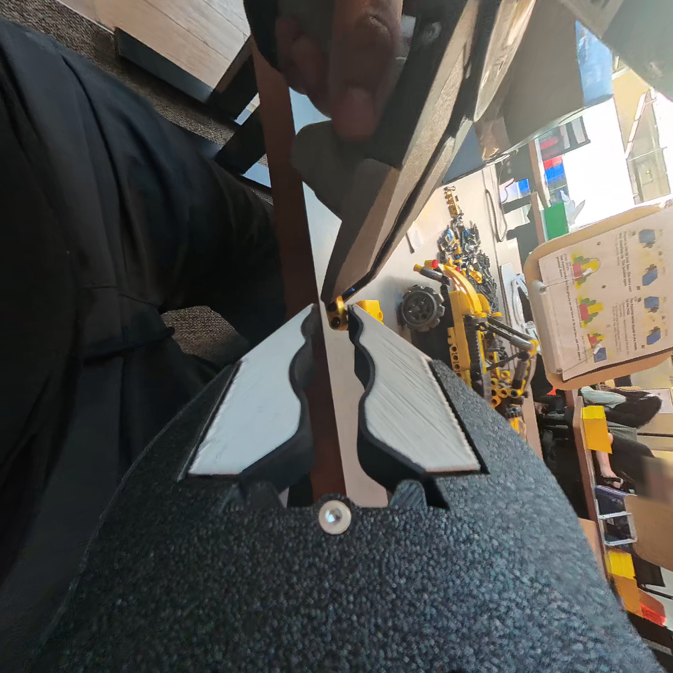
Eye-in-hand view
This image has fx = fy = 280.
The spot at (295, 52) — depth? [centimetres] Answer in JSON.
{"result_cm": 12.5}
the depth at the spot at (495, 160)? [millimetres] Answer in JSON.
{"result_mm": 433}
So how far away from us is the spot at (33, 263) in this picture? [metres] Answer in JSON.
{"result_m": 0.121}
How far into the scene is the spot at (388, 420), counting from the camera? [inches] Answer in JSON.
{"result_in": 3.0}
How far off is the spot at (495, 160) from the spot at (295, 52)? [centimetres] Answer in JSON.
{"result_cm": 42.9}
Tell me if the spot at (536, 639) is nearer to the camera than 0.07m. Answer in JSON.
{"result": true}
